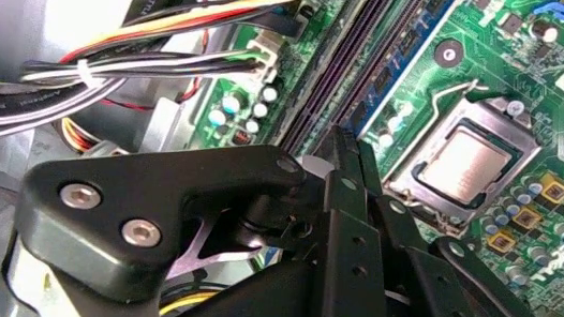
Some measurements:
What is the distance between the camera and the processor socket at pixel (466,159)?

Roughly 7.7 inches from the viewpoint.

Determine whether the processor socket at pixel (466,159) is wider than 4 inches. Reply YES or NO.

NO

How distant is the processor socket at pixel (466,159) from the motherboard at pixel (488,57)?

It comes to 1.8 inches.

What's the depth of the motherboard at pixel (488,57) in this frame?

Estimated at 6.9 inches.

